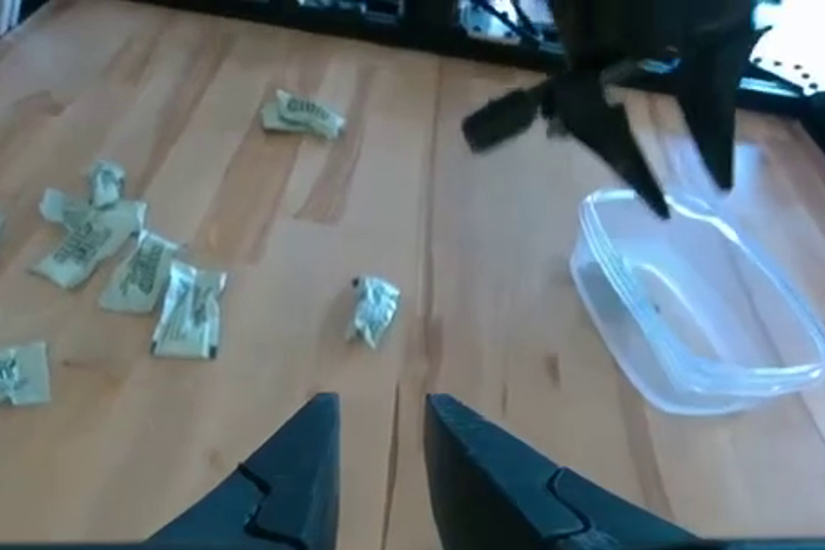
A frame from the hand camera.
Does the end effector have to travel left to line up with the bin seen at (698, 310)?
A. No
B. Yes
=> A
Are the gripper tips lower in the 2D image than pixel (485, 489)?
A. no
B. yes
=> A
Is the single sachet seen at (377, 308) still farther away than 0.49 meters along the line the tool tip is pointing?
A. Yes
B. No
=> B
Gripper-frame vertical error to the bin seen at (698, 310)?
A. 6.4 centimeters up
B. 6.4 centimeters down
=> B
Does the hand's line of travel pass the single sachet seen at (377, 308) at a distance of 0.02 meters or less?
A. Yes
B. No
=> B
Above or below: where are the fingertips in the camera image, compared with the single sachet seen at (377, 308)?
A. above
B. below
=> B
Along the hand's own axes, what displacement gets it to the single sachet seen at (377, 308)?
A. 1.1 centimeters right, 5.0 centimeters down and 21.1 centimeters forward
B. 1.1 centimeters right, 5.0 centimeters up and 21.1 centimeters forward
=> A
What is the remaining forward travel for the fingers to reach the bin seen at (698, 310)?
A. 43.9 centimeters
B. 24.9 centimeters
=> B
